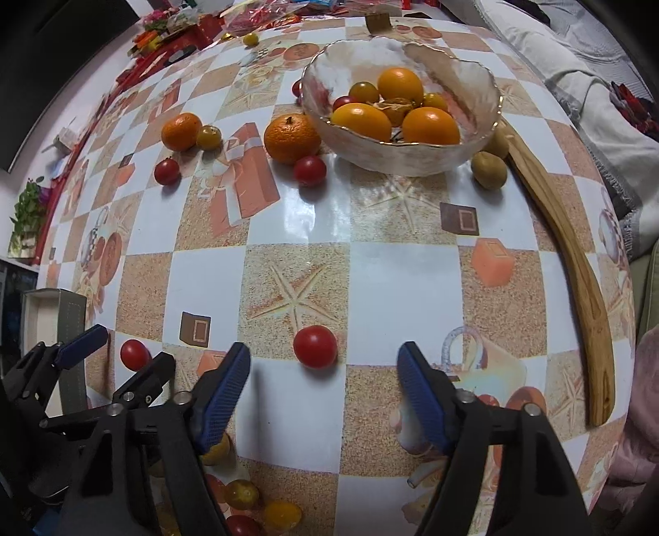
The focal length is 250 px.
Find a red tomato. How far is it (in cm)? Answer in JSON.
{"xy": [314, 343], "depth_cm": 11.4}
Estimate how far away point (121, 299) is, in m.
0.162
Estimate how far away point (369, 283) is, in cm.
13.2
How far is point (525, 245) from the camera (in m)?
0.121
